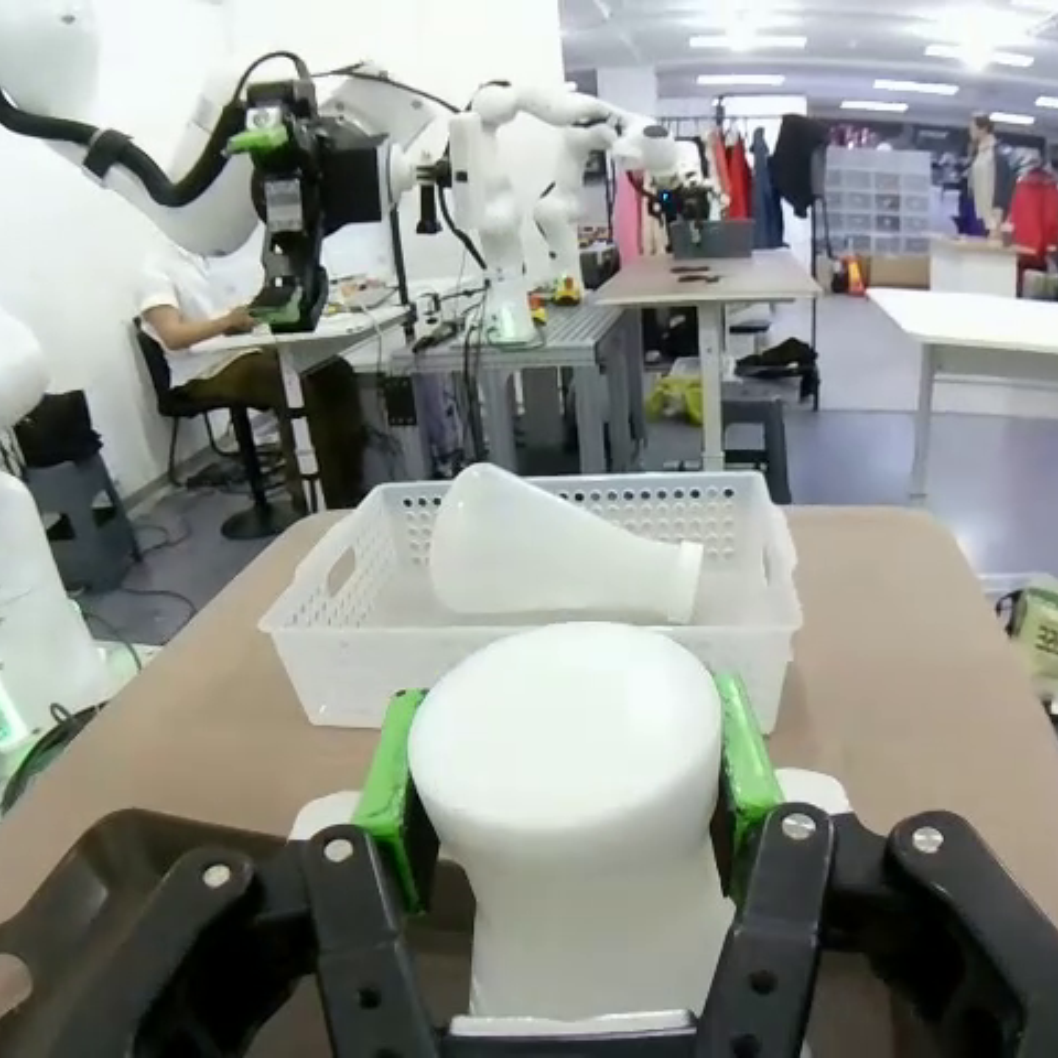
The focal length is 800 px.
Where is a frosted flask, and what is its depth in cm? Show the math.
Position in the image: (516, 549)
Opposite edges: (432, 532), (698, 573)
Apparent span = sqrt((698 - 432)^2 + (573 - 532)^2) = 269 px
Real span: about 16.7 cm
Distance = focal length * real span / apparent span = 800 * 16.7 / 269 = 49.7 cm
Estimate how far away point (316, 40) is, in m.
3.477
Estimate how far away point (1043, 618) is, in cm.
132.1
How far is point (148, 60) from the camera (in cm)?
295.0
